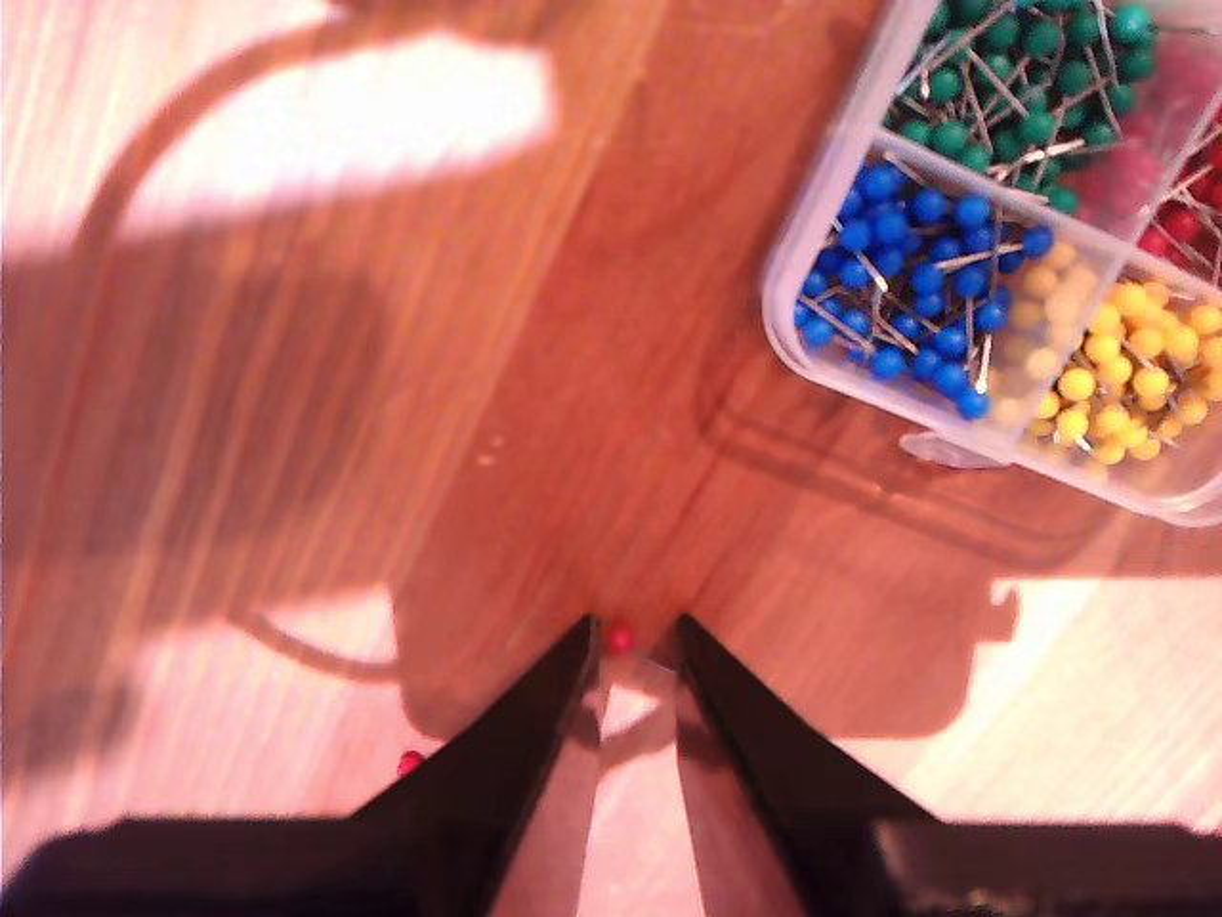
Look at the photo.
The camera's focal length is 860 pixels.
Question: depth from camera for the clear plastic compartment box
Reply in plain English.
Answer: Relative to the camera, the clear plastic compartment box sits at a depth of 11.1 cm.

